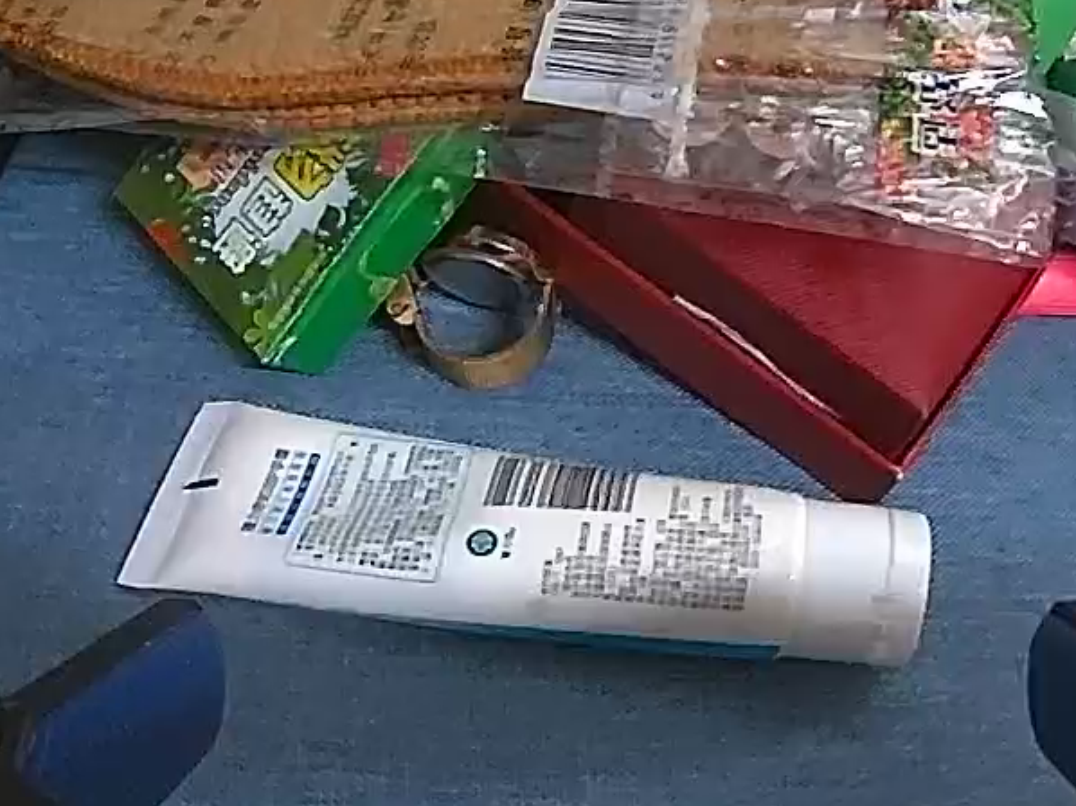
| the white tube at pixel (535, 538) overall length | 5.5 in. |
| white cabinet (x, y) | White cabinet not visible. |
| the red box lid at pixel (787, 313) camera depth | 9.8 in. |
